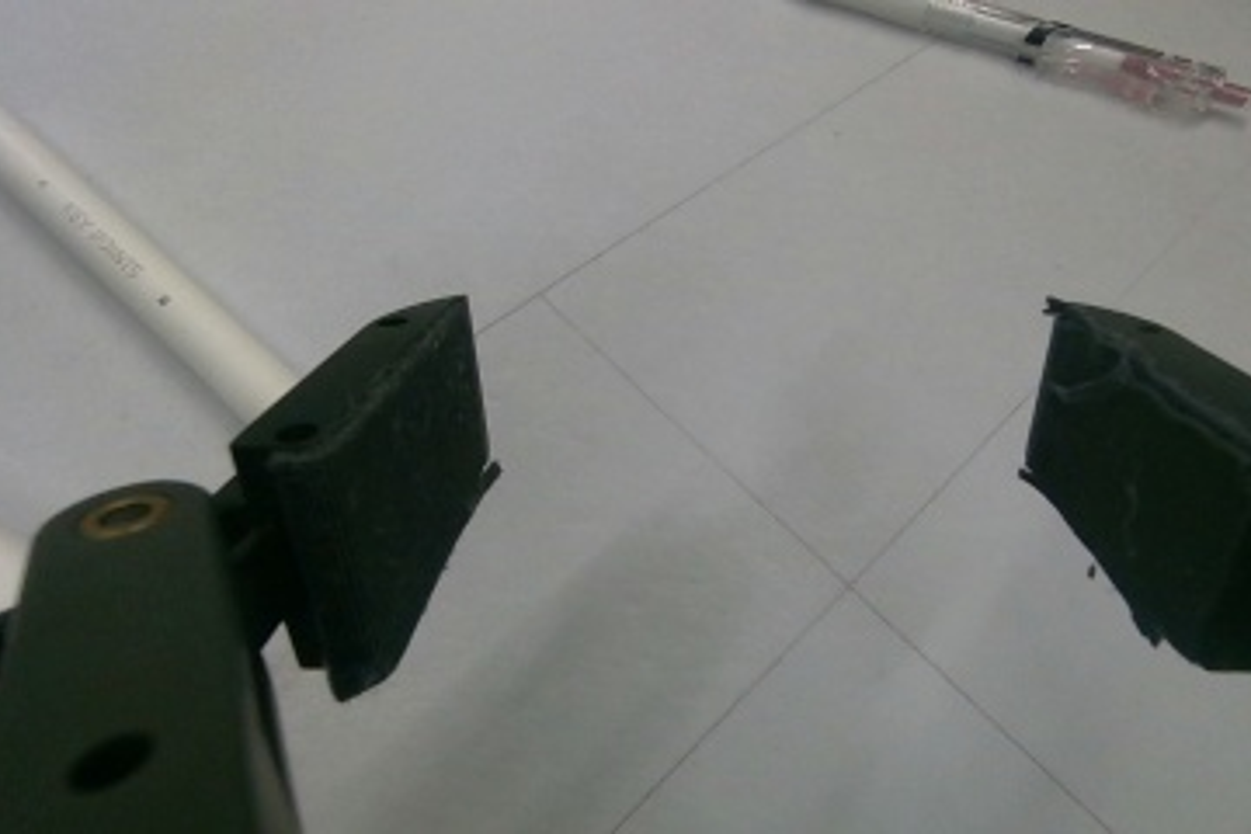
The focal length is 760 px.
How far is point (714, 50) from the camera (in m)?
0.22
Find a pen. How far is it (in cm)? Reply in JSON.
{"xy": [1047, 43], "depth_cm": 22.2}
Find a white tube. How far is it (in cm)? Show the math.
Position in the image: (130, 269)
Edges: (96, 277), (141, 229)
Apparent size = √((141 − 96)² + (277 − 229)²) = 66 px
Actual size ≈ 1.3 cm
Depth = focal length × actual size ÷ apparent size = 760 × 1.3 ÷ 66 = 15.0 cm
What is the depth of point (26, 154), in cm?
16.8
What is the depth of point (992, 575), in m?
0.14
